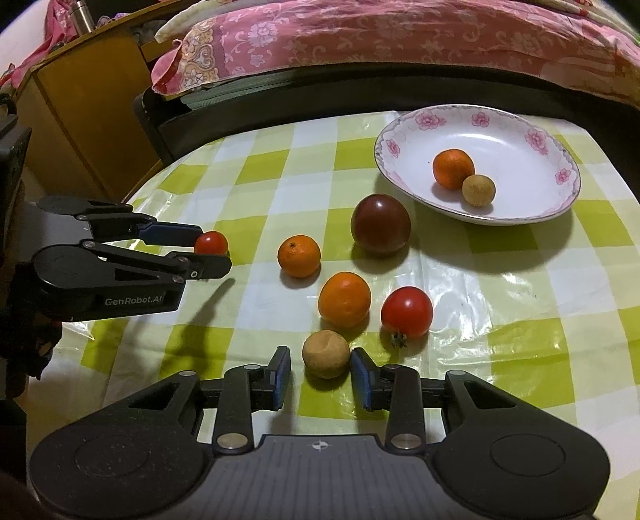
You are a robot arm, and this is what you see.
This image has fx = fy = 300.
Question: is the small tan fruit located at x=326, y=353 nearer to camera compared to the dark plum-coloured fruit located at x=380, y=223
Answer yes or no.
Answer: yes

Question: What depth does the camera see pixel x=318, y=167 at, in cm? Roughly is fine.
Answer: Roughly 29 centimetres.

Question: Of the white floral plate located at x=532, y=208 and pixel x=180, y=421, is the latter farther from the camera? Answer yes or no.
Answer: no

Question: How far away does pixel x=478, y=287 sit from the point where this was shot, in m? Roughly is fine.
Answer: Maybe 0.18 metres.

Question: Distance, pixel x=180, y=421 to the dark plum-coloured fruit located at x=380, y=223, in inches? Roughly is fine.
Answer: Somewhere around 7 inches.

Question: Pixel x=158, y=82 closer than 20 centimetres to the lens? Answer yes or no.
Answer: no

